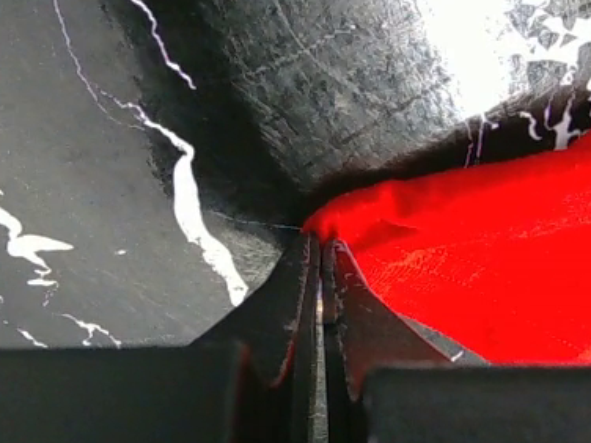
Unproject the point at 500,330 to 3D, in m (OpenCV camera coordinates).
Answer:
(0.057, 0.030, 0.169)

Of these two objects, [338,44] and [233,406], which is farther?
[338,44]

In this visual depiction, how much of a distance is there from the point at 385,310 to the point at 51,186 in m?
0.079

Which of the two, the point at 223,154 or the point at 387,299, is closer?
the point at 223,154

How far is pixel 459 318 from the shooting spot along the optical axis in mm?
166

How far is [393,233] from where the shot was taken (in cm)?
14.4

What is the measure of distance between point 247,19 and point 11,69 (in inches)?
1.82

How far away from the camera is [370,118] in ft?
0.438

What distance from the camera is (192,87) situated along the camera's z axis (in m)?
0.125

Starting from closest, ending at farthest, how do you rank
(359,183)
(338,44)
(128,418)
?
(128,418)
(338,44)
(359,183)

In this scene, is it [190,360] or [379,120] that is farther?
[379,120]

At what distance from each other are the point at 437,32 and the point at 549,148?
0.044m

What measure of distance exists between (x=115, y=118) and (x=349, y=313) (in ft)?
0.214

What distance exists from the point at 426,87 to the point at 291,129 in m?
0.031

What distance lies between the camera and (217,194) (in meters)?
0.141

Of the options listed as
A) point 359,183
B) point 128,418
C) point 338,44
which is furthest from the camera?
point 359,183

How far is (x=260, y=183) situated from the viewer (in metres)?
0.140

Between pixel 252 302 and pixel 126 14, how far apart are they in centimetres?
5.9

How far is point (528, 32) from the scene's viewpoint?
0.125m

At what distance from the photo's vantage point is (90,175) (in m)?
0.134

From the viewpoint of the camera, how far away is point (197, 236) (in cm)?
14.7

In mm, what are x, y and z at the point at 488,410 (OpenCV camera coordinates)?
(10, 10, 32)

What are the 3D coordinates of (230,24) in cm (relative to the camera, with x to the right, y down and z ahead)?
(-1.3, -3.8, 11.8)
